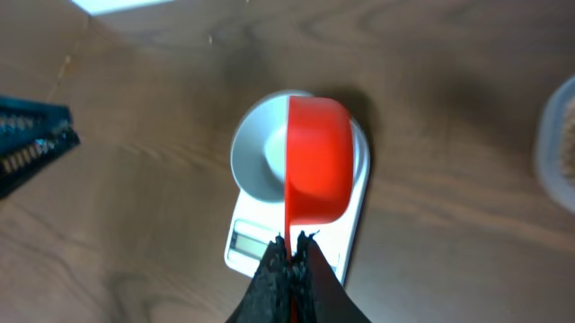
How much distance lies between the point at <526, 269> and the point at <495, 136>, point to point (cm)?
about 12.5 centimetres

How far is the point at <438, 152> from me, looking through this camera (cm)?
about 30.9 centimetres

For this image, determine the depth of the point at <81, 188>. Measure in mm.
about 586 millimetres

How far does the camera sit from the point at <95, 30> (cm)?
about 77.3 centimetres

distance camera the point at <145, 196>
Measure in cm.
about 49.5 centimetres

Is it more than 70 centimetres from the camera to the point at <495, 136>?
no

